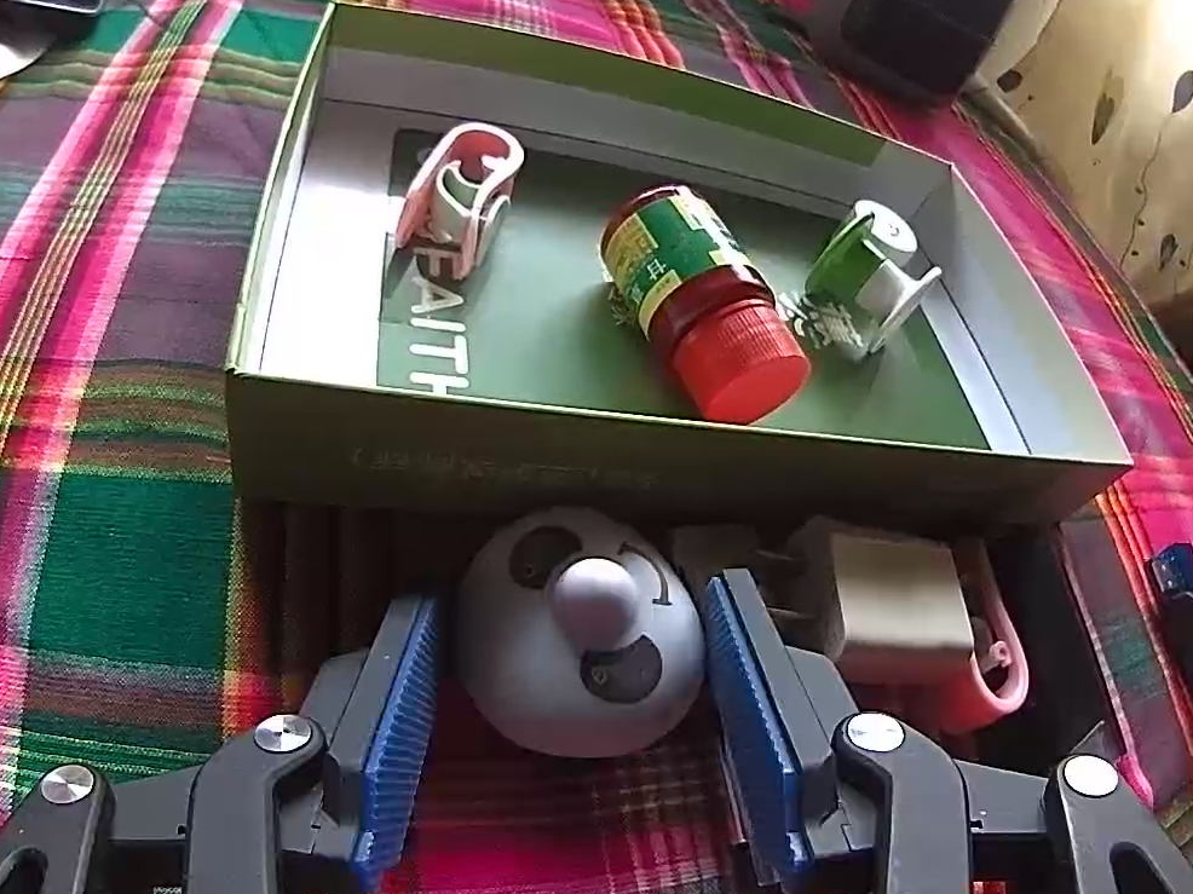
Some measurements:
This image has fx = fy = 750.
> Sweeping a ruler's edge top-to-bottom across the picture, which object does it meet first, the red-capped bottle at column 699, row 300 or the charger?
the red-capped bottle
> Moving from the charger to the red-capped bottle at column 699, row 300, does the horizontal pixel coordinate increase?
no
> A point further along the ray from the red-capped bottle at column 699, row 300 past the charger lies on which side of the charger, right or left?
right
